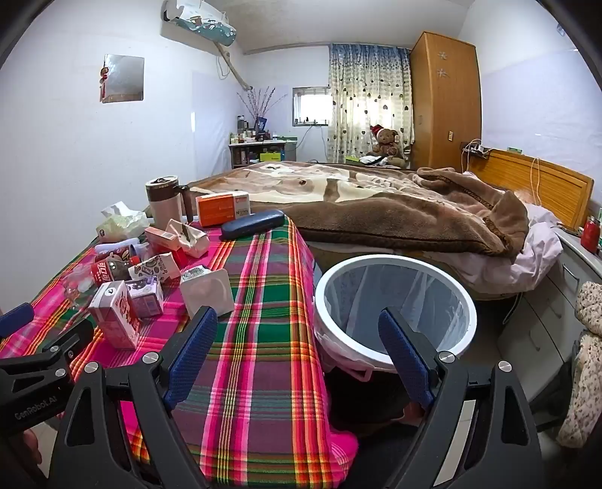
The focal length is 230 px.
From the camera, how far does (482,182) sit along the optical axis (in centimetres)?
85.9

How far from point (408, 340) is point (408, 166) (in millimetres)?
2807

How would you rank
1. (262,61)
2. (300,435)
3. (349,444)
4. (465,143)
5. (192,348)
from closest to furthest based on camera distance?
(192,348) → (300,435) → (349,444) → (465,143) → (262,61)

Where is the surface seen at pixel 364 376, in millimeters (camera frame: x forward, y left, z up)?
(229, -79, -144)

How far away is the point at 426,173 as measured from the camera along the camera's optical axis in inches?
51.55

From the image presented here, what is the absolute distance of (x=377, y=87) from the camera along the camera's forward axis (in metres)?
2.079

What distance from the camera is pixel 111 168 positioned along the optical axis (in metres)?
1.103

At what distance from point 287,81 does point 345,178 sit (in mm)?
1930

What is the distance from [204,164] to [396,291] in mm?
2227

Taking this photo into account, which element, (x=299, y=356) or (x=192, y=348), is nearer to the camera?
(x=192, y=348)

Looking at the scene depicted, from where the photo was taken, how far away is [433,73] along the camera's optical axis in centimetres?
130.5

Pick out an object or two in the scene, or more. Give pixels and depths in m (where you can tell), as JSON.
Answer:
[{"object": "pink carton", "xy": [117, 320], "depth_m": 0.186}, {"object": "brown blanket", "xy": [376, 203], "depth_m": 0.728}, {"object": "white cabinet", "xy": [564, 301]}, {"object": "white bin", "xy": [395, 297], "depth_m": 0.398}]

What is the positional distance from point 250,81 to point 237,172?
198.0cm

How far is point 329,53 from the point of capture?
2.042m

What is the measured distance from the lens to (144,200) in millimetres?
1450

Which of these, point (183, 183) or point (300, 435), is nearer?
point (300, 435)

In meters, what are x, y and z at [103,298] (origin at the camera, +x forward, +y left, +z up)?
(0.185, 0.209, -0.052)

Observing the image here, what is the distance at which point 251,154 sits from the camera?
258.0cm
